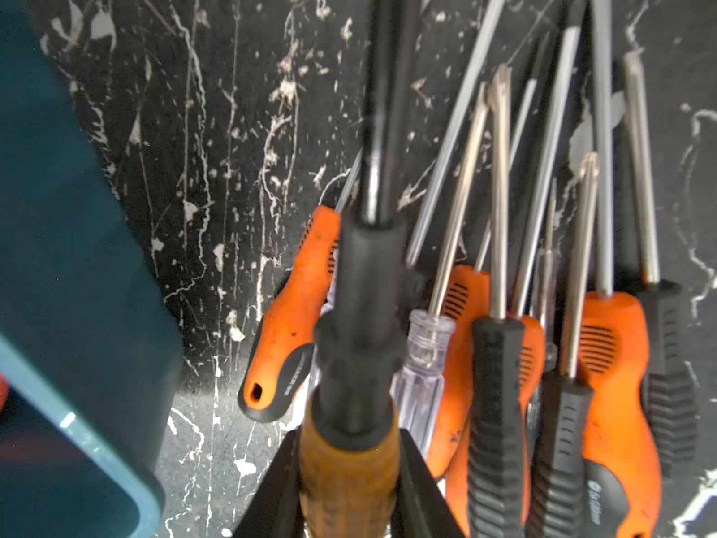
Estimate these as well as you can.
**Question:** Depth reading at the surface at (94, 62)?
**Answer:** Approximately 10.9 cm

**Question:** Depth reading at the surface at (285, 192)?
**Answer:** Approximately 11.7 cm

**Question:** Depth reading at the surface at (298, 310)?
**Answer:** Approximately 10.9 cm

